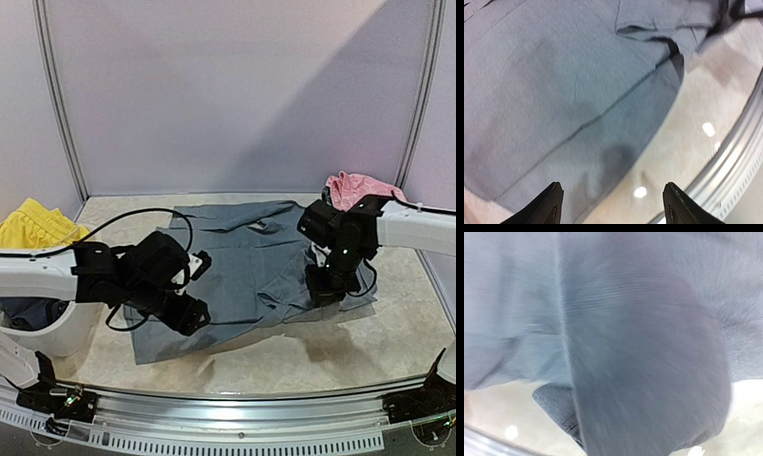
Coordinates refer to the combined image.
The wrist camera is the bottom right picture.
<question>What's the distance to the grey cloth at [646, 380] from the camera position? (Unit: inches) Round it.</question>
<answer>7in</answer>
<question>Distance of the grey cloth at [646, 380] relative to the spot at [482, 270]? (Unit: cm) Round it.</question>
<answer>19cm</answer>
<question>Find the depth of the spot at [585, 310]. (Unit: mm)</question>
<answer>170mm</answer>
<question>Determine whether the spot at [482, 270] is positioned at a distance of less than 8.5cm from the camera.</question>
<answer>no</answer>
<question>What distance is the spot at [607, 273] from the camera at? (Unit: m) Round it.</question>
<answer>0.16m</answer>
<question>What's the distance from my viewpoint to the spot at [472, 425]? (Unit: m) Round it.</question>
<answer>0.26m</answer>
